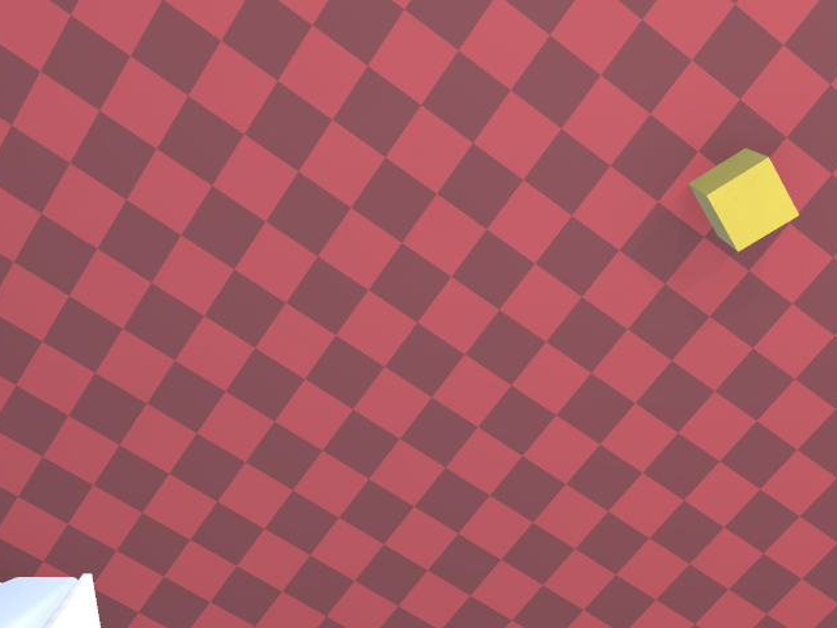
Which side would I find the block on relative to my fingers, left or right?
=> right
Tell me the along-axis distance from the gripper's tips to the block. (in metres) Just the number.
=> 0.222
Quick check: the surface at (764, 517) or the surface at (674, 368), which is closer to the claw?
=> surface at (674, 368)
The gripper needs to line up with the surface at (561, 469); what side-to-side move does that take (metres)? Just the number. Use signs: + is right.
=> +0.034
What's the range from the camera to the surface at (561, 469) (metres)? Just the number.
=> 0.343
